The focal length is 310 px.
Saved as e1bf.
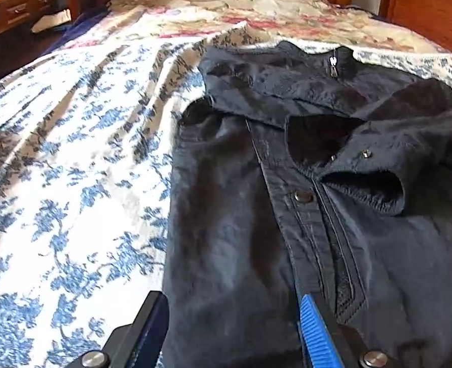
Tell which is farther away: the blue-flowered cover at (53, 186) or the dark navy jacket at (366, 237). the blue-flowered cover
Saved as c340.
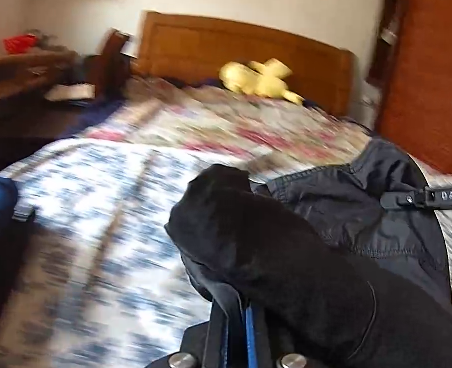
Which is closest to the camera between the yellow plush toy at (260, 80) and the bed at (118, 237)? the bed
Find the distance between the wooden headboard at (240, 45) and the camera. 1845 mm
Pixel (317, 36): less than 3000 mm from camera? yes
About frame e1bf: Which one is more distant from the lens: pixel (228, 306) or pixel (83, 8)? pixel (83, 8)
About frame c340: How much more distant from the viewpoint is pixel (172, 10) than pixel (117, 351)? 1535 mm
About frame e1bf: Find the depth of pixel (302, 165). 280 mm
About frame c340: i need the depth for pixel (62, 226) 418 mm
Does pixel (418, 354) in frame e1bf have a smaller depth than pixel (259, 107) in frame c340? yes
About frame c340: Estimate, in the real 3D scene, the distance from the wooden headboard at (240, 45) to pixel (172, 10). 505 mm
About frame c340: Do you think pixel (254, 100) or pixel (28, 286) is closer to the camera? pixel (28, 286)
